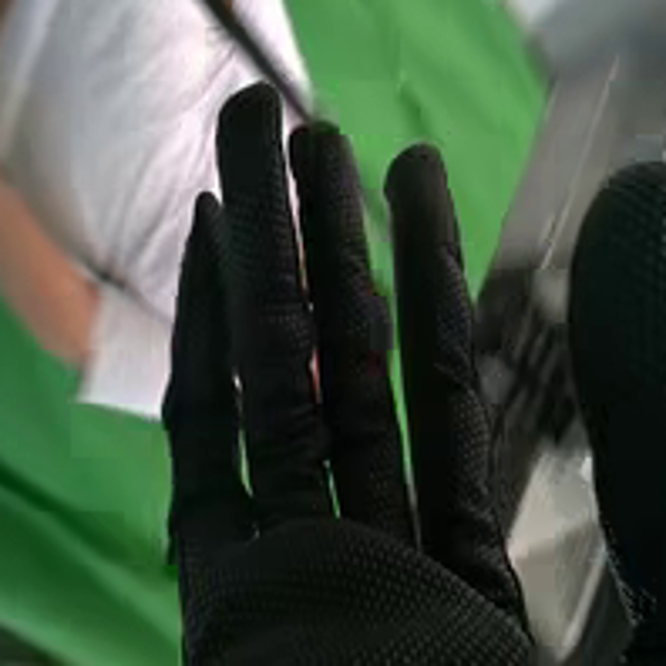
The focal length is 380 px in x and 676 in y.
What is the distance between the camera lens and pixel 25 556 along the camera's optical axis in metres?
1.128

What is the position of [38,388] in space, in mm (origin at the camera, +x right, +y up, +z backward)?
(-819, -88, -1070)

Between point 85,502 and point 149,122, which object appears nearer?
point 149,122

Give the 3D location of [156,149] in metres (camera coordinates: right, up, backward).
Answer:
(-0.295, 0.172, -0.645)

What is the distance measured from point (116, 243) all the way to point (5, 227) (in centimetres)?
14.9

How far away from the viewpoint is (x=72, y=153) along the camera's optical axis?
58.9 centimetres

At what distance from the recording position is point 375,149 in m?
1.304

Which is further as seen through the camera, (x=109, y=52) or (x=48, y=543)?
(x=48, y=543)

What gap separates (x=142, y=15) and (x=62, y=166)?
0.585 ft

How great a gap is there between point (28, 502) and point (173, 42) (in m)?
0.979

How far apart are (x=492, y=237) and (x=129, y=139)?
1229mm

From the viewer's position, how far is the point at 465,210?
4.568ft

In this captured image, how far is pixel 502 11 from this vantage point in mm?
1434

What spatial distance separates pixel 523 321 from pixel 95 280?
2.467m

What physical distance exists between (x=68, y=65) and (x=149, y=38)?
0.113 metres

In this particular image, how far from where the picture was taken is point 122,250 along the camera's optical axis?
0.651 m

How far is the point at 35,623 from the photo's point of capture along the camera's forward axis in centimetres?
113.2

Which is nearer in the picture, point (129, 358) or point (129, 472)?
point (129, 358)

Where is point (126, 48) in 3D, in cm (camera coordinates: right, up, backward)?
(-31.6, 24.4, -59.0)

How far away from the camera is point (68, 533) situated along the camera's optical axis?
1160 millimetres

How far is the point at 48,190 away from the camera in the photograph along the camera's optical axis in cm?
58.7
